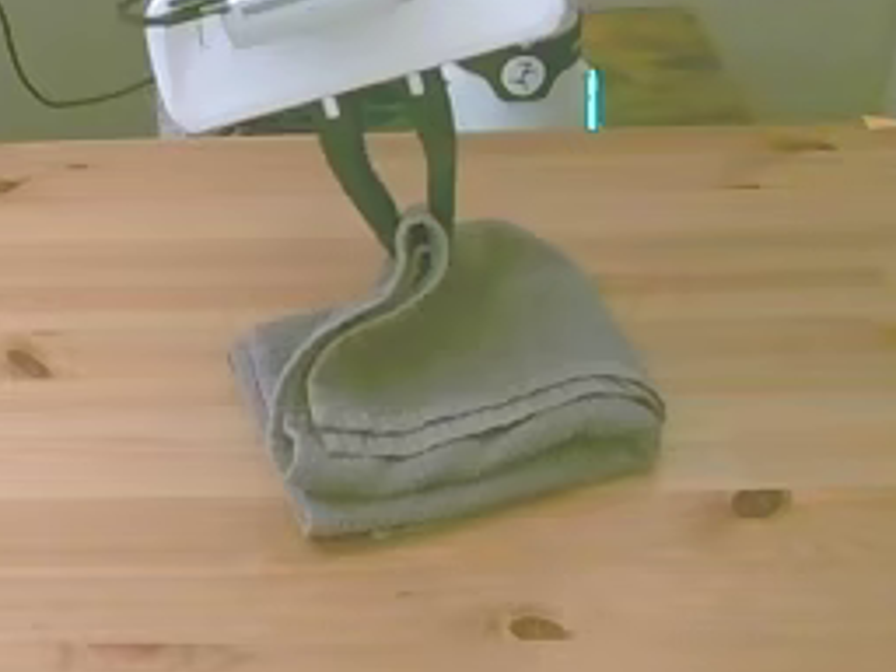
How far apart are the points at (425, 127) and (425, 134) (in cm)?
0.4
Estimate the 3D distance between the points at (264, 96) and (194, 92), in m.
0.035
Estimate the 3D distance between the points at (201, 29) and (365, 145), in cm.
9.7
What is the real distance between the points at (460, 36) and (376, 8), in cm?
4.1
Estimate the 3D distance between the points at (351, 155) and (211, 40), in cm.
8.8
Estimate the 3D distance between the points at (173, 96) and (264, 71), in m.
0.047
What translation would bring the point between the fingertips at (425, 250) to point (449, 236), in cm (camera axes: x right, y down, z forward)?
1.1, -0.7, -1.6
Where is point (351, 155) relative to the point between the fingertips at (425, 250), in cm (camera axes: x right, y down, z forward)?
-3.8, -4.6, -2.3
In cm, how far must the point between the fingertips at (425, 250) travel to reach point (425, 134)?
6.5
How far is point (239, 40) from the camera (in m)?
0.661
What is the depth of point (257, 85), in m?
0.667
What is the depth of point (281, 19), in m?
0.656
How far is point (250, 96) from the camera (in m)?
0.670
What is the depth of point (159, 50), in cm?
66.4
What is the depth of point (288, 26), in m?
0.655
